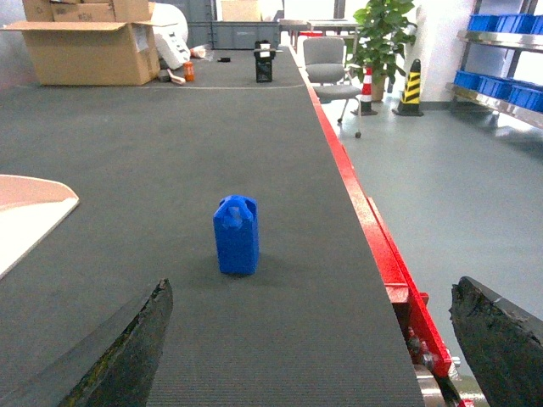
Query: Nearer to camera: pixel (511, 361), or pixel (274, 94)? Tell me briefly.
Result: Pixel (511, 361) is closer to the camera.
Query: Which of pixel (53, 19) or pixel (87, 296) is the shorter distance from the camera? Tell me briefly.
Result: Pixel (87, 296) is in front.
Query: Please tell me the depth of pixel (210, 394) as seen from the camera. Tell me briefly.
Result: About 29.2 cm.
Query: What depth would a depth sensor at the camera report for pixel (215, 394)? Tell me briefly.
Result: I'd say 29.2 cm.
Query: What's the as-the-crow-flies distance from pixel (511, 361) to pixel (225, 308)? Tell me briefly.
Result: Close to 32.5 cm.
Query: Check: pixel (225, 308) nearer than 81 cm to camera?
Result: Yes.
